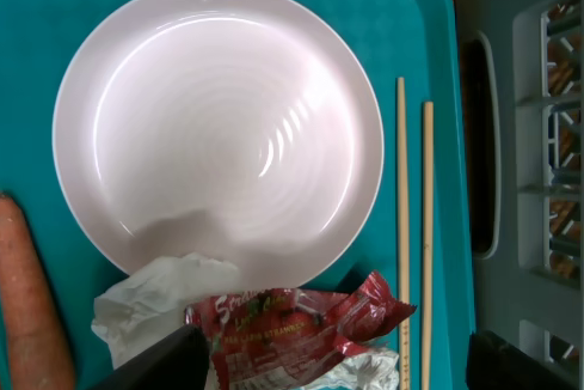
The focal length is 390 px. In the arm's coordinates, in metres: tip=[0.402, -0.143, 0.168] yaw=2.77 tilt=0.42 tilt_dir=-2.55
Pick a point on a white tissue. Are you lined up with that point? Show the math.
White tissue: at (140, 306)
Where the gripper would land: (274, 231)
Gap right in the picture ≈ -0.078 m
Gap up in the picture ≈ -0.036 m
Picture right, in the arm's axes = (cos(yaw), sin(yaw)) = (cos(2.77), sin(2.77)) = (-0.932, 0.363)
Picture up, in the arm's axes = (-sin(yaw), cos(yaw)) = (-0.363, -0.932)
Move = gap right × picture right + gap up × picture up = -0.078 × (-0.932, 0.363) + (-0.036) × (-0.363, -0.932) = (0.086, 0.005) m
Target = tip + move = (0.402, -0.143) + (0.086, 0.005) = (0.488, -0.138) m
Length of the move = √(0.086² + 0.005²) = 0.086 m
Lined up (within 0.02 m)? 0.086 ≥ 0.02, so no
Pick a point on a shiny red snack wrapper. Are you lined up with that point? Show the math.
Shiny red snack wrapper: at (283, 333)
Where the gripper would land: (274, 231)
Gap right in the picture ≈ 0.001 m
Gap up in the picture ≈ -0.055 m
Picture right, in the arm's axes = (cos(yaw), sin(yaw)) = (cos(2.77), sin(2.77)) = (-0.932, 0.363)
Picture up, in the arm's axes = (-sin(yaw), cos(yaw)) = (-0.363, -0.932)
Move = gap right × picture right + gap up × picture up = 0.001 × (-0.932, 0.363) + (-0.055) × (-0.363, -0.932) = (0.019, 0.052) m
Target = tip + move = (0.402, -0.143) + (0.019, 0.052) = (0.421, -0.091) m
Length of the move = √(0.019² + 0.052²) = 0.055 m
Lined up (within 0.02 m)? 0.055 ≥ 0.02, so no
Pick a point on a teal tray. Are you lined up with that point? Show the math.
Teal tray: at (25, 28)
Where the gripper would land: (274, 231)
Gap right in the picture ≈ -0.136 m
Gap up in the picture ≈ 0.117 m
Picture right, in the arm's axes = (cos(yaw), sin(yaw)) = (cos(2.77), sin(2.77)) = (-0.932, 0.363)
Picture up, in the arm's axes = (-sin(yaw), cos(yaw)) = (-0.363, -0.932)
Move = gap right × picture right + gap up × picture up = -0.136 × (-0.932, 0.363) + 0.117 × (-0.363, -0.932) = (0.084, -0.158) m
Target = tip + move = (0.402, -0.143) + (0.084, -0.158) = (0.486, -0.301) m
Length of the move = √(0.084² + (-0.158)²) = 0.179 m
Lined up (within 0.02 m)? 0.179 ≥ 0.02, so no
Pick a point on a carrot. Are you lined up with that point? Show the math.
Carrot: at (42, 369)
Where the gripper would land: (274, 231)
Gap right in the picture ≈ -0.130 m
Gap up in the picture ≈ -0.069 m
Picture right, in the arm's axes = (cos(yaw), sin(yaw)) = (cos(2.77), sin(2.77)) = (-0.932, 0.363)
Picture up, in the arm's axes = (-sin(yaw), cos(yaw)) = (-0.363, -0.932)
Move = gap right × picture right + gap up × picture up = -0.130 × (-0.932, 0.363) + (-0.069) × (-0.363, -0.932) = (0.146, 0.017) m
Target = tip + move = (0.402, -0.143) + (0.146, 0.017) = (0.548, -0.126) m
Length of the move = √(0.146² + 0.017²) = 0.147 m
Lined up (within 0.02 m)? 0.147 ≥ 0.02, so no
